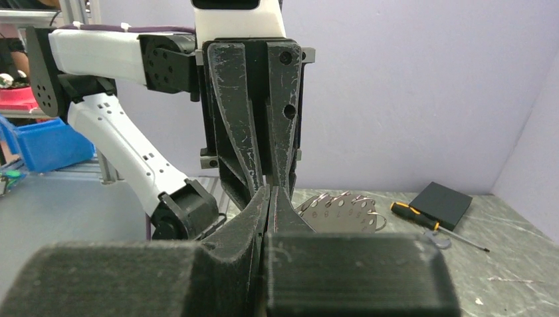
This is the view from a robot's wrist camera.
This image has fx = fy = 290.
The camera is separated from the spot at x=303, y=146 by 70.4 centimeters.
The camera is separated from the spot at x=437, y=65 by 62.9 centimeters.
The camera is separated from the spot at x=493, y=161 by 74.8 centimeters.
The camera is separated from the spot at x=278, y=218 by 9.8 centimeters.
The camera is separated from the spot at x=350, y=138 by 70.1 centimeters.
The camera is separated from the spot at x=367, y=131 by 69.5 centimeters.
